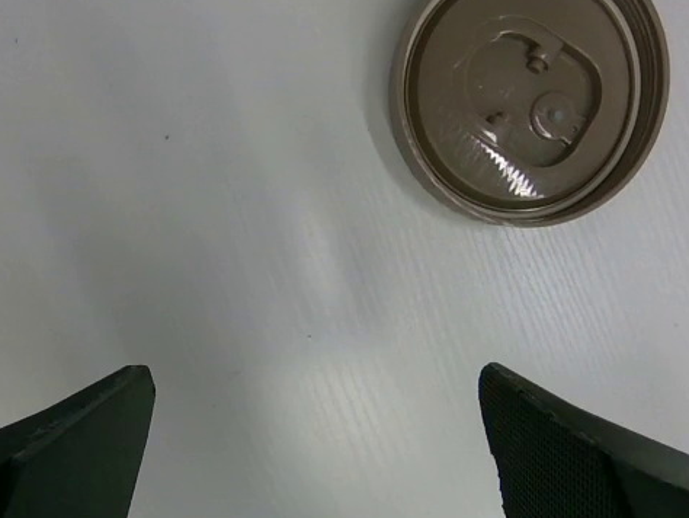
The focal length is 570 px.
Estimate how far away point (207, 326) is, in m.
0.249
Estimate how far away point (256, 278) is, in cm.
24.8
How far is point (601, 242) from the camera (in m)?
0.260
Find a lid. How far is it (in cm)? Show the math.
Pixel: (529, 76)
Opposite edges: (393, 90), (666, 90)
Size in the image = 666 - 393 = 273 px
True size ≈ 11.7 cm
Distance from the camera = focal length * true size / size in the image = 570 * 11.7 / 273 = 24.4 cm
